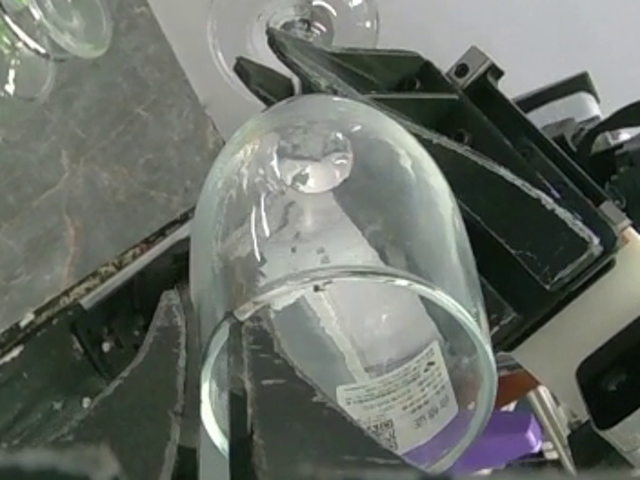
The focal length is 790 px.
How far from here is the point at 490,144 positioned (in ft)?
0.927

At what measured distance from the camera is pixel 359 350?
137 millimetres

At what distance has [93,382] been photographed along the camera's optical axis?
700 millimetres

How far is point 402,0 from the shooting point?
2.836ft

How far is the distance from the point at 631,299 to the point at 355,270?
0.558ft

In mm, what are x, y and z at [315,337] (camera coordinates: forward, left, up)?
(134, 1, -16)

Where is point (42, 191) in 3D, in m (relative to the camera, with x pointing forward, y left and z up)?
(0.715, 0.261, 0.045)

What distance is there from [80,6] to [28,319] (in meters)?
0.394

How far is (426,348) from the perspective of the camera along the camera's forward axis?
0.140m

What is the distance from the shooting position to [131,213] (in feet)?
2.638

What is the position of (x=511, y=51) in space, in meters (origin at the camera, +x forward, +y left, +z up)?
(0.843, -0.198, 0.198)

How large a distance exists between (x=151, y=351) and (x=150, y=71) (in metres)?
0.832

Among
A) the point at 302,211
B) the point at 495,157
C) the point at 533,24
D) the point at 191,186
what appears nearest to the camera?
the point at 302,211

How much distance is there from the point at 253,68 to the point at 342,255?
13.1 cm

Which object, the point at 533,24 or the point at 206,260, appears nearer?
the point at 206,260

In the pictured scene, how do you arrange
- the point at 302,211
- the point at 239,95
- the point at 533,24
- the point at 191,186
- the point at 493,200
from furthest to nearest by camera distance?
the point at 239,95
the point at 191,186
the point at 533,24
the point at 493,200
the point at 302,211

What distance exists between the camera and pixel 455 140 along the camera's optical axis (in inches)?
11.24

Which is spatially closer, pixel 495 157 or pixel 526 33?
pixel 495 157

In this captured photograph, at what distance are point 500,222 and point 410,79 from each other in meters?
0.067

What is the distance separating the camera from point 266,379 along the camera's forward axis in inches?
3.85

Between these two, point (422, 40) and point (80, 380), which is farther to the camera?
point (422, 40)

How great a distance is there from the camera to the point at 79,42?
33.3cm

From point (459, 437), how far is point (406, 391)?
1.2 cm
